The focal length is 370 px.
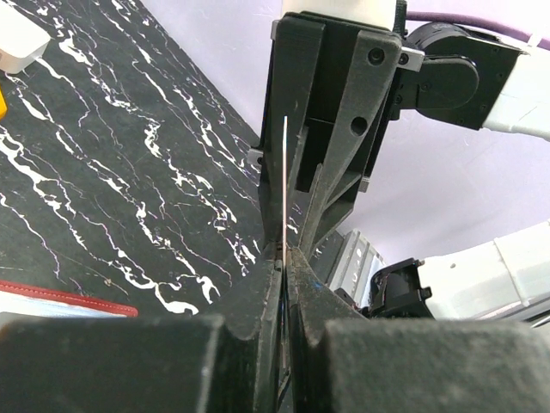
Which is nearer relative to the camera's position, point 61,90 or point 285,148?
point 285,148

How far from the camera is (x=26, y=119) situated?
35.5cm

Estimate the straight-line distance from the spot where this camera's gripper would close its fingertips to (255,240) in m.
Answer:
0.344

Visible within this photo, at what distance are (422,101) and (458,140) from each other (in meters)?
0.395

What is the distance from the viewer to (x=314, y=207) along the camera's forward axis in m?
0.173

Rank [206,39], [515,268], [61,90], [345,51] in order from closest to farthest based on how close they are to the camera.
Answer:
[345,51]
[515,268]
[61,90]
[206,39]

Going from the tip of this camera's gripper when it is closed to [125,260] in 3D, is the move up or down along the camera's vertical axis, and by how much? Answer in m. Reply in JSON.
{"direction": "down", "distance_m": 0.030}

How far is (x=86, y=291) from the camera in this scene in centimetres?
30.0

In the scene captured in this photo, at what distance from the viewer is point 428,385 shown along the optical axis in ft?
0.096

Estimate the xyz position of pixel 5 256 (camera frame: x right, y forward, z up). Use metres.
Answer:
(-0.195, 0.274, -0.036)

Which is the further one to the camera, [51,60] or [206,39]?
[206,39]

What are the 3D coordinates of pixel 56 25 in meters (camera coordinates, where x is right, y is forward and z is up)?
(-0.267, 0.462, 0.221)

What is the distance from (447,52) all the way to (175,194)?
1.031 feet

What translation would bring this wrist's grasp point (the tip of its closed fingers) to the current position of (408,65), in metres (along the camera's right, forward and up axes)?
(0.065, 0.039, 0.092)

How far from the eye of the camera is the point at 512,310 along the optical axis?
35.5 centimetres

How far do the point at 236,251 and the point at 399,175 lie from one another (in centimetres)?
34.3

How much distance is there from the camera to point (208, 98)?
626 millimetres

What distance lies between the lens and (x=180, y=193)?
443mm

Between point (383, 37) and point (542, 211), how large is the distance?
575 millimetres

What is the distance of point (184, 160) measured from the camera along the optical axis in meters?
0.485

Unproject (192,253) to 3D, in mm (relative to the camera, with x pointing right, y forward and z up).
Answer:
(-87, 401, -50)

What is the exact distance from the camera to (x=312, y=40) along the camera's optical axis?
0.173 meters

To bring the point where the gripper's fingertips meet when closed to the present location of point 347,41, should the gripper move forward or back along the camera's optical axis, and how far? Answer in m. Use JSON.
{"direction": "forward", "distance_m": 0.024}

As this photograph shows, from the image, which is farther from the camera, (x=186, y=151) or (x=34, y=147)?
(x=186, y=151)

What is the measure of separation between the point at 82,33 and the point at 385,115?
448mm

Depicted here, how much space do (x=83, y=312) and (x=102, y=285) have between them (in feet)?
0.123

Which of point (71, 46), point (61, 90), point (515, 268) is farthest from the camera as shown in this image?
point (71, 46)
